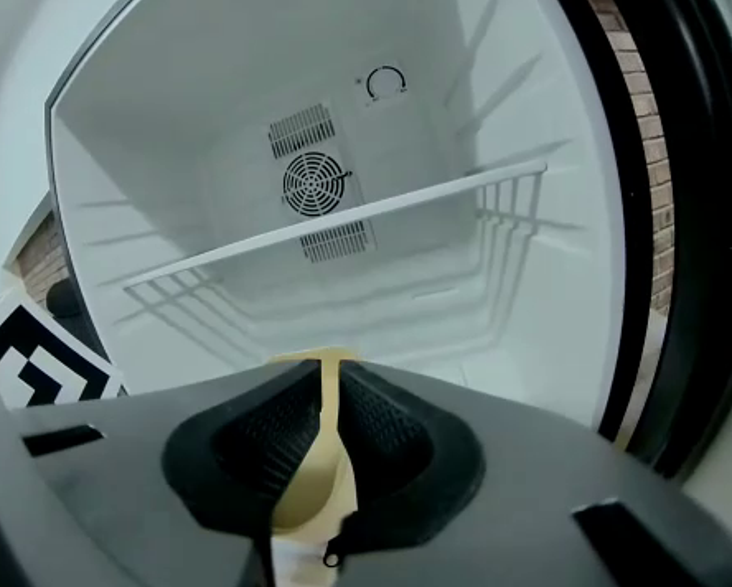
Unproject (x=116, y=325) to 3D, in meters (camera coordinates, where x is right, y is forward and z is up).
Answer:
(-0.249, 0.184, -0.047)

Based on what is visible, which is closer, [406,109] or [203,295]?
[406,109]

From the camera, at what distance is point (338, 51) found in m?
0.20

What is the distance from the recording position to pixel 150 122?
186 mm

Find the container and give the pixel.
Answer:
(312,460)

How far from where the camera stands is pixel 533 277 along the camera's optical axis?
0.571 feet

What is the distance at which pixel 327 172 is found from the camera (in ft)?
0.93

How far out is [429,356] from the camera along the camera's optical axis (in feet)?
1.20

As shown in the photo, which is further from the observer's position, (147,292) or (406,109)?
(406,109)

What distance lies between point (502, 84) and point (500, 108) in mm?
17

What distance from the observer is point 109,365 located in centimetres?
17.4

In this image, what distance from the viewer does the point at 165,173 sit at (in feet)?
0.80

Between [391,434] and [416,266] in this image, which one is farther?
[416,266]

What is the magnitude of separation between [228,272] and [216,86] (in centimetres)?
26.6

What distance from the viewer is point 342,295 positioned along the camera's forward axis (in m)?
0.36

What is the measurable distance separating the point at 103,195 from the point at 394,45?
1.243 ft

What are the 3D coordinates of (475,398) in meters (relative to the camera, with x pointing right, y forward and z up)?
(0.037, 0.081, -0.035)

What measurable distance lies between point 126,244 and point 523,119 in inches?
14.60
